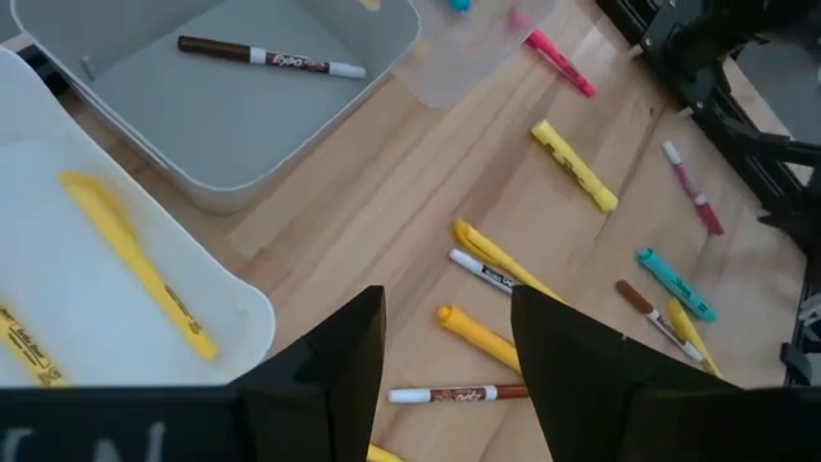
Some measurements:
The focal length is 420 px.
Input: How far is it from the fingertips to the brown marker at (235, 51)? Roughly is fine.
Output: 281 millimeters
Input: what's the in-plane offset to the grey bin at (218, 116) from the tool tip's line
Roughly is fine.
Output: left by 149 millimeters; up by 35 millimeters
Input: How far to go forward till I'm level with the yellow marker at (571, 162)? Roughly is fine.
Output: 324 millimeters
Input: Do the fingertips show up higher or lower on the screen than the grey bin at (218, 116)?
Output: lower
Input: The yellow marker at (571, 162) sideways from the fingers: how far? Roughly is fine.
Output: right by 148 millimeters
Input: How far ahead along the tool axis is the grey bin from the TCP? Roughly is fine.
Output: 207 millimeters
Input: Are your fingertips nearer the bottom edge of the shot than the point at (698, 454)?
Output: no
